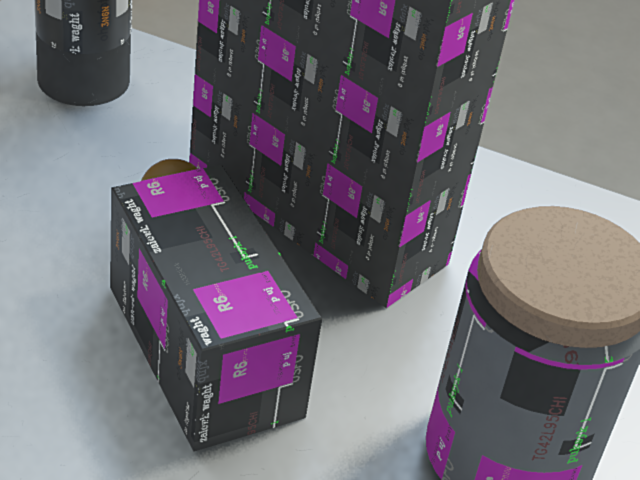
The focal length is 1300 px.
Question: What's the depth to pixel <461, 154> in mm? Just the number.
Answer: 689

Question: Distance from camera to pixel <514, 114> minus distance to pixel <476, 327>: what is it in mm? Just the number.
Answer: 1952

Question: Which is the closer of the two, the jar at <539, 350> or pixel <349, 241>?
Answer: jar at <539, 350>

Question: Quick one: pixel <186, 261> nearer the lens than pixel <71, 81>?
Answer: yes

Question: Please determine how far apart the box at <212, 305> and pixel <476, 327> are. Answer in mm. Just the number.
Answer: 125

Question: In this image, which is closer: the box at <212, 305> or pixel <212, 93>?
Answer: box at <212, 305>

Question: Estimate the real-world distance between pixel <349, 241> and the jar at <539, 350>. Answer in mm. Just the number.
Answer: 193

